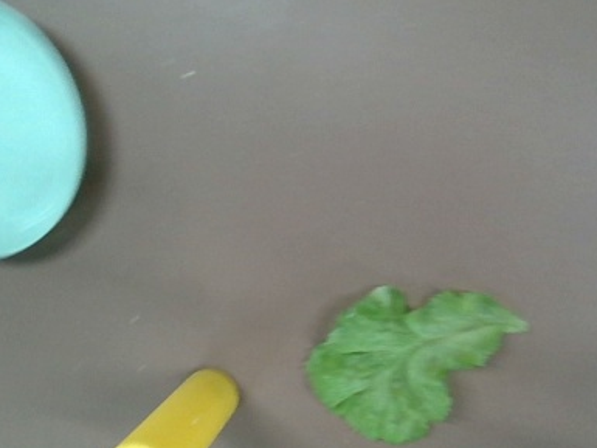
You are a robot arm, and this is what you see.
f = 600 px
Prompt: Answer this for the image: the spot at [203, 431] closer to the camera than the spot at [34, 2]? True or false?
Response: True

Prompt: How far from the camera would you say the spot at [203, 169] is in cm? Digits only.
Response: 48.1

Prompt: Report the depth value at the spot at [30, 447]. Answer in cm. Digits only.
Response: 55.3

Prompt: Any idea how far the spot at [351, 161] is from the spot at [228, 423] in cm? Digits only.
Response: 24.3

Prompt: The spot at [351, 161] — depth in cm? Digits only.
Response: 45.3

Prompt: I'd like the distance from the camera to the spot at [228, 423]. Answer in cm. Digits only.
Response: 50.5

